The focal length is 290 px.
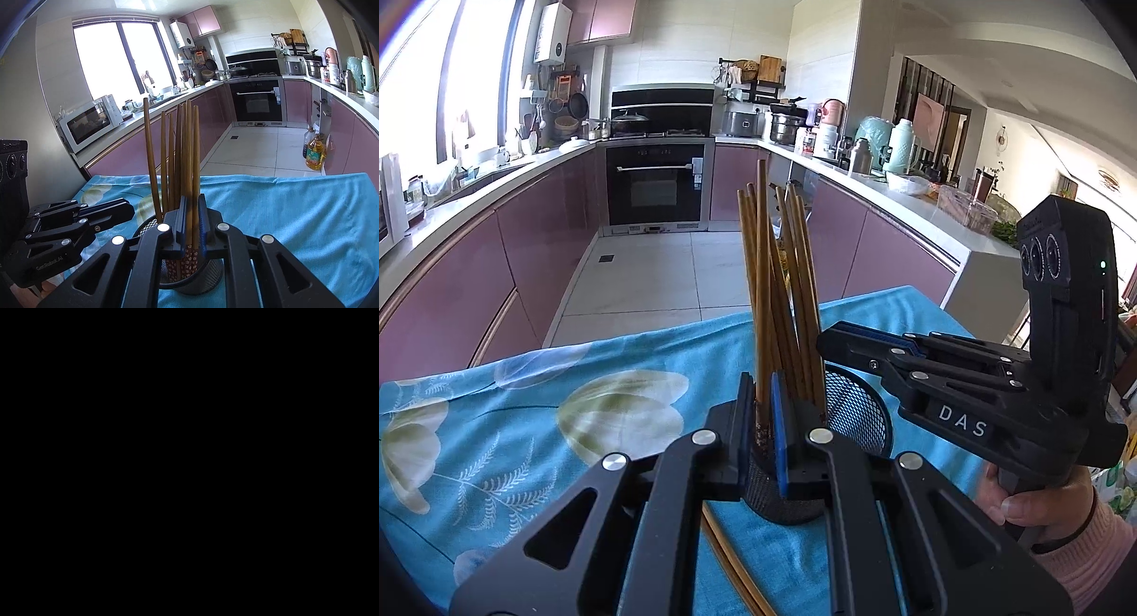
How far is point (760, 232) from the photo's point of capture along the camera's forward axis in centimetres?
15.6

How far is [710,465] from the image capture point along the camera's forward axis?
72 millimetres

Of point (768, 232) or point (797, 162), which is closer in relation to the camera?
point (768, 232)

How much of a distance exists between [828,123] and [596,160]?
164.5 centimetres

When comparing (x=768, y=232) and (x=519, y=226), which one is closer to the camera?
(x=768, y=232)

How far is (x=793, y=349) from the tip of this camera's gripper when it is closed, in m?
0.044

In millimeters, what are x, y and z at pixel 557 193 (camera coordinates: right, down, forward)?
(-1071, -588, 1168)

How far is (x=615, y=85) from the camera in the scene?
1792mm

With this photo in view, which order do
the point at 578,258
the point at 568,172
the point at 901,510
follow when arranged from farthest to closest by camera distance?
the point at 578,258 > the point at 568,172 > the point at 901,510

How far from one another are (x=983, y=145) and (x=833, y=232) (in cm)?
430.7

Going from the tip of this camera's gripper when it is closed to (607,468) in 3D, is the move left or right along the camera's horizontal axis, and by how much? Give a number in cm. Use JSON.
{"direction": "left", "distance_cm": 4.1}

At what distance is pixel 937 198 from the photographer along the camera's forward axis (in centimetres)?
91.8

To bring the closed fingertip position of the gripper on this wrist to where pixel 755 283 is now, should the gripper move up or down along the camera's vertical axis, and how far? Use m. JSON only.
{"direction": "up", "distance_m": 0.047}

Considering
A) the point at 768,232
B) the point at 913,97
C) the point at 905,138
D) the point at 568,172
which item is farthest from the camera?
the point at 913,97

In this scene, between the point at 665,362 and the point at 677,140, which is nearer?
the point at 665,362

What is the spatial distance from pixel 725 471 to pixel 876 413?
12.8cm

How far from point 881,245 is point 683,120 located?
211.9 cm

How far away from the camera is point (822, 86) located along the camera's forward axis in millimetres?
1585

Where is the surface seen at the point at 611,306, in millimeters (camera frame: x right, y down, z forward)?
(-827, 3, 1472)

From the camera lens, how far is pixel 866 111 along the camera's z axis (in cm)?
139.7

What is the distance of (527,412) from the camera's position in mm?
201

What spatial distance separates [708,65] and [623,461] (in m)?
2.907

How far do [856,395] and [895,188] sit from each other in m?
0.979

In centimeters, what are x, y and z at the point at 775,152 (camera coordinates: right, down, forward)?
(9.2, -95.7, 164.4)

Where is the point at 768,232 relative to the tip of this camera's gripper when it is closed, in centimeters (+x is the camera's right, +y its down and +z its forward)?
(0.4, -7.5, 2.6)

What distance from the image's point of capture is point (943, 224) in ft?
2.137

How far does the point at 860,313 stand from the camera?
16.05 inches
